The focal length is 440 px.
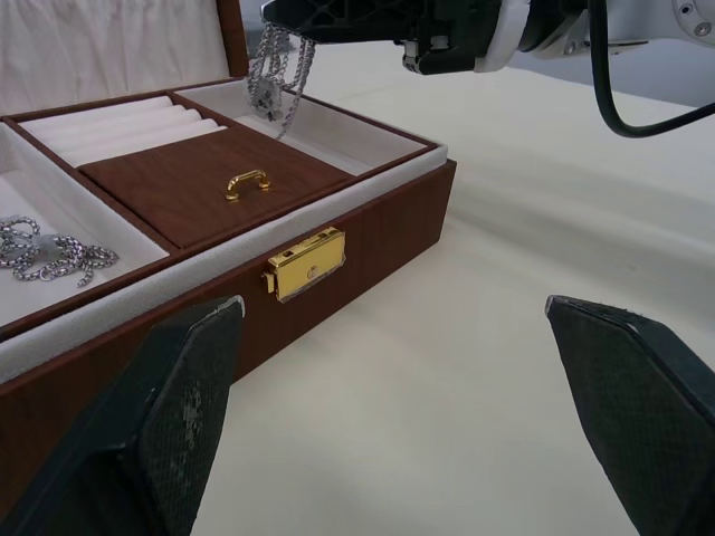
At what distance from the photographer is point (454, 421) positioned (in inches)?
6.52

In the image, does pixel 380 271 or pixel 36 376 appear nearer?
pixel 36 376

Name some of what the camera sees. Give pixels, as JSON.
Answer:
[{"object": "silvery chain", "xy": [273, 79]}]

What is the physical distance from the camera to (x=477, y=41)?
0.204 m

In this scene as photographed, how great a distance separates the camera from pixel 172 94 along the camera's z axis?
283mm

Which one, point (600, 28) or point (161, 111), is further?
point (161, 111)

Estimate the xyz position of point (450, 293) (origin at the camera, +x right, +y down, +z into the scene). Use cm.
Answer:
(4.8, 1.5, 22.8)

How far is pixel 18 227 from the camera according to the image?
21.5 centimetres

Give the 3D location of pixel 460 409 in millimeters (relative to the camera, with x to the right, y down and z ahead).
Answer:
(40, 57, 170)

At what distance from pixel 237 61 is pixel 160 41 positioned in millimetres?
53

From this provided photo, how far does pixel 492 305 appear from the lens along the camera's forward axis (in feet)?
0.730

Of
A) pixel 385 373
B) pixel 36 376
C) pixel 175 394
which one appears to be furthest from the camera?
pixel 385 373

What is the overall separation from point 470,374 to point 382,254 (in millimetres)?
70

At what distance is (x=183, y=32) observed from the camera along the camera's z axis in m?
0.292

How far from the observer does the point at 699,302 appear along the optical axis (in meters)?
0.234

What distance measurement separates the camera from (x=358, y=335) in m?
0.199

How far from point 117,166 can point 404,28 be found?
0.475 ft

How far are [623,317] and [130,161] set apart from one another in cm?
20.8
